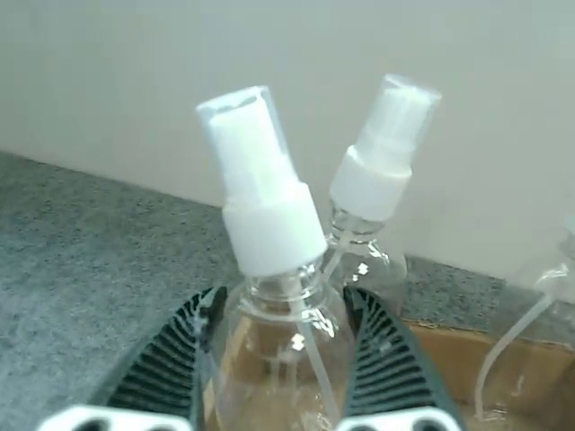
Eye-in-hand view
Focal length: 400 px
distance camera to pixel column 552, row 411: 17.3 centimetres
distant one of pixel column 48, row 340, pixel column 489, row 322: pixel column 489, row 322
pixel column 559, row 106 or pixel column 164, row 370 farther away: pixel column 559, row 106
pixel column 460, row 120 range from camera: 26.9 centimetres
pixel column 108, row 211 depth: 34.5 centimetres
